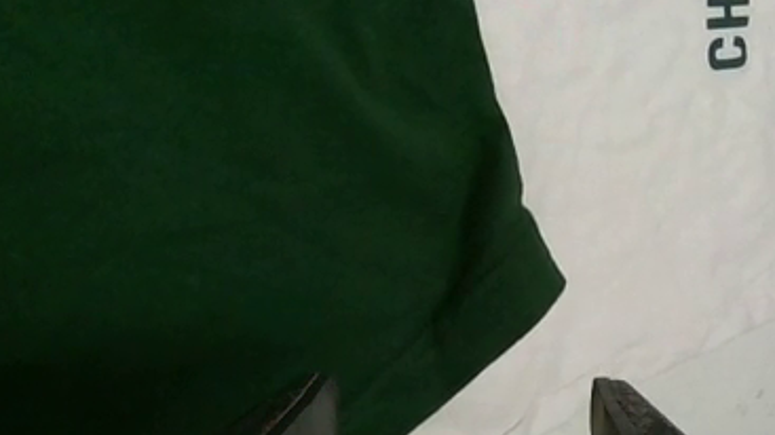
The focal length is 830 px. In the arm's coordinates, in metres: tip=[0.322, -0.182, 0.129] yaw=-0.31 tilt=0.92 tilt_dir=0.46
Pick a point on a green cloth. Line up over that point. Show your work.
Green cloth: at (176, 159)
Going straight down, the gripper lands at: (208, 282)
Error right in the image ≈ -0.006 m
Error up in the image ≈ 0.034 m
Image right, in the arm's axes = (cos(yaw), sin(yaw)) = (cos(-0.31), sin(-0.31)) = (0.952, -0.305)
Image up, in the arm's axes = (-sin(yaw), cos(yaw)) = (0.305, 0.952)
Move = error right × image right + error up × image up = -0.006 × (0.952, -0.305) + 0.034 × (0.305, 0.952) = (0.005, 0.034) m
New position = tip + move = (0.322, -0.182) + (0.005, 0.034) = (0.327, -0.148) m
Distance to move = √(0.005² + 0.034²) = 0.034 m
Lined up before moving (within 0.02 m)? 0.034 ≥ 0.02, so no
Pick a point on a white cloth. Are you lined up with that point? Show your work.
White cloth: at (706, 199)
Going straight down, the gripper lands at: (208, 282)
Error right in the image ≈ 0.235 m
Error up in the image ≈ -0.006 m (measured in the arm's xy plane; from this camera angle, the point appears above the landing spot)
Image right, in the arm's axes = (cos(yaw), sin(yaw)) = (cos(-0.31), sin(-0.31)) = (0.952, -0.305)
Image up, in the arm's axes = (-sin(yaw), cos(yaw)) = (0.305, 0.952)
Move = error right × image right + error up × image up = 0.235 × (0.952, -0.305) + (-0.006) × (0.305, 0.952) = (0.222, -0.077) m
New position = tip + move = (0.322, -0.182) + (0.222, -0.077) = (0.544, -0.259) m
Distance to move = √(0.222² + (-0.077)²) = 0.235 m
Lined up (within 0.02 m)? 0.235 ≥ 0.02, so no
